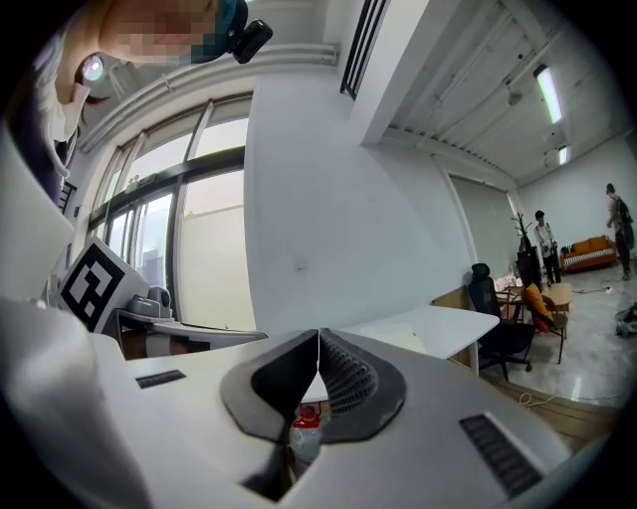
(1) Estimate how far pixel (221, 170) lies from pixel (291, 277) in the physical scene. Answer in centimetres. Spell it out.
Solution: One hundred fifty-three centimetres.
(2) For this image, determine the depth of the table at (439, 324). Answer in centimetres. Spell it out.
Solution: Fifty-nine centimetres.
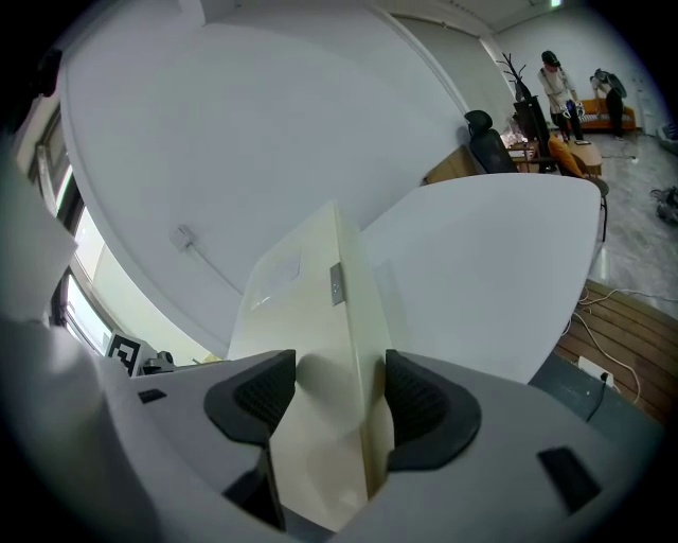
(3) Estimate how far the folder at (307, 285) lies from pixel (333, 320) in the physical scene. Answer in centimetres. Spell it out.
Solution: Four centimetres.
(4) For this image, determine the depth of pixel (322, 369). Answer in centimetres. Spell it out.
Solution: Nine centimetres.
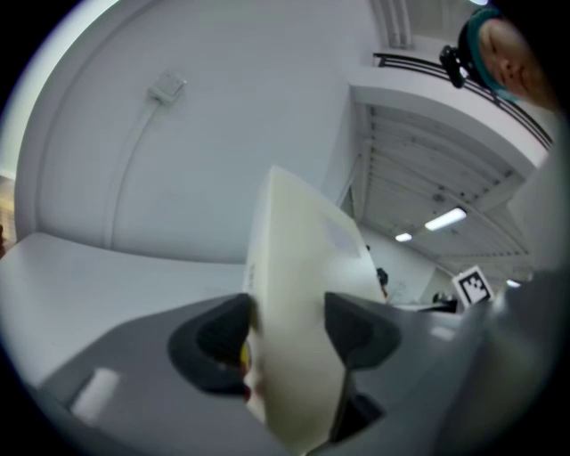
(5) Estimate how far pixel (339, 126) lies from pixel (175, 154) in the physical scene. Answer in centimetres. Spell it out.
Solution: One hundred twenty-five centimetres.
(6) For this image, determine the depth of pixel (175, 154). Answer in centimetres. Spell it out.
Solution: Thirty-one centimetres.
